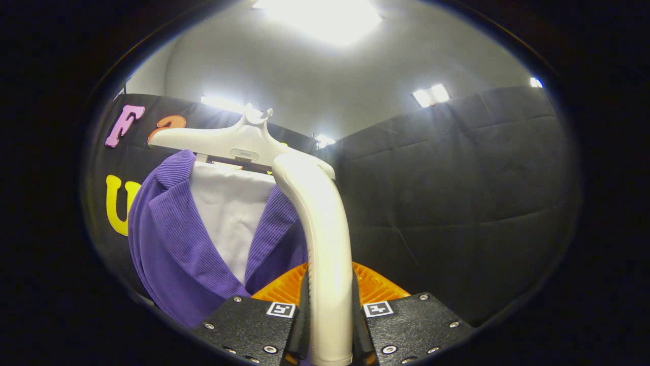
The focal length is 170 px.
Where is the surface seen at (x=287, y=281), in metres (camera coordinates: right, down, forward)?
(-0.029, 0.072, 0.094)

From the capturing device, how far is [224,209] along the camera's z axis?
0.192 m

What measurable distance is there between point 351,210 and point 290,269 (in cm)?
56.9

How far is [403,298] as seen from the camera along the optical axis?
0.203ft

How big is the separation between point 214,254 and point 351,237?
62.1cm

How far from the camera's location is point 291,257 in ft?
0.692

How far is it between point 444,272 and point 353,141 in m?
0.809

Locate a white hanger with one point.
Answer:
(223, 140)

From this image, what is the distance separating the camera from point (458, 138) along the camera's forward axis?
0.422 m

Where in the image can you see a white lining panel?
[231, 213]

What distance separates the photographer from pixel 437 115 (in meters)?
0.495

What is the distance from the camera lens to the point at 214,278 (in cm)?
13.1

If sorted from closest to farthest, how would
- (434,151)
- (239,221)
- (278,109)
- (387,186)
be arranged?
1. (239,221)
2. (434,151)
3. (387,186)
4. (278,109)

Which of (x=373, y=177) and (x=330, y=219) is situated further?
(x=373, y=177)

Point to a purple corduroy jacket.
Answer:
(167, 254)

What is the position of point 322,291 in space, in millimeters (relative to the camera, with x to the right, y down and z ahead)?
(-5, 73, 86)

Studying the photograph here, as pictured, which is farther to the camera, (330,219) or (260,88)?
(260,88)

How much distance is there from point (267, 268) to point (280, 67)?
215.5cm

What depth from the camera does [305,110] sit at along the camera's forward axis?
87.24 inches

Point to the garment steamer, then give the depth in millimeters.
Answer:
(320, 218), 116 millimeters

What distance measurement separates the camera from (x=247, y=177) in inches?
8.77
